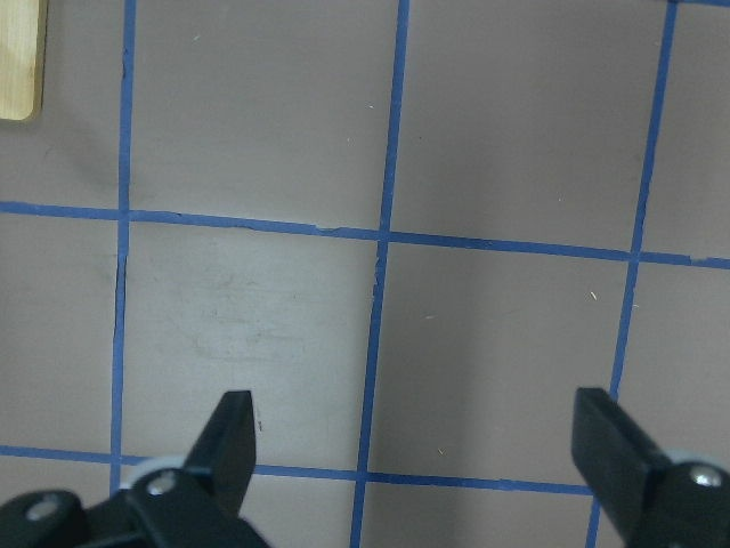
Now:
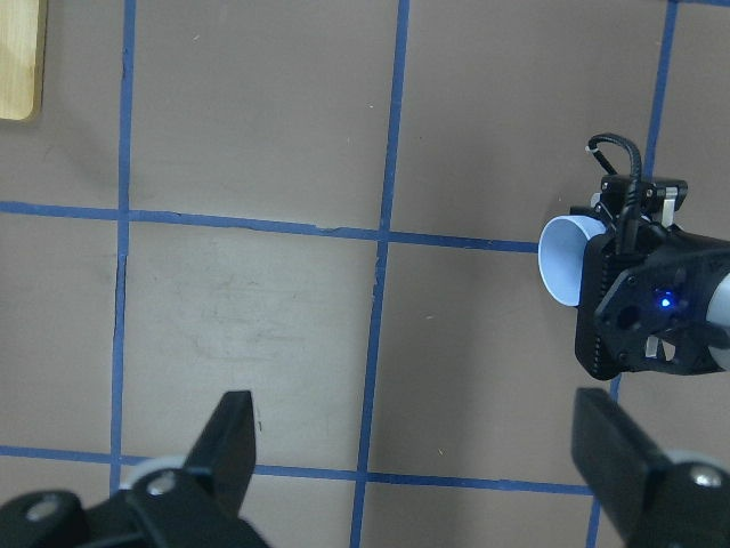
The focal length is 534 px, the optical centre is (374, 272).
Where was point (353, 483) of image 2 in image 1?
[353, 483]
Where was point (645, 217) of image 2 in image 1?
moved
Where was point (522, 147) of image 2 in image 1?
[522, 147]
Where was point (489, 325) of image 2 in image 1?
[489, 325]
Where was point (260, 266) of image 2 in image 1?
[260, 266]
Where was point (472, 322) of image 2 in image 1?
[472, 322]
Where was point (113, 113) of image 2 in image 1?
[113, 113]
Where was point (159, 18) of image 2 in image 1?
[159, 19]
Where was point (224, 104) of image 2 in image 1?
[224, 104]
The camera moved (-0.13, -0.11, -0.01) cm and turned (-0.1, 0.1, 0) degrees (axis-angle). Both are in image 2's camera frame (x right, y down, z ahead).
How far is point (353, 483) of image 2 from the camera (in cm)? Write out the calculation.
Same point in image 1: (353, 483)
Lens distortion: small
Corrected for the turn = (353, 483) rotated by (0.1, -0.1, 0) degrees = (352, 482)
Parallax in x = 352 − 353 = -1 px, too small to triangulate
Depth ≈ 52.3 cm
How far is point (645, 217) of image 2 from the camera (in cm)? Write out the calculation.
Same point in image 1: it moved, so can't triangulate
Depth ≈ 34.7 cm
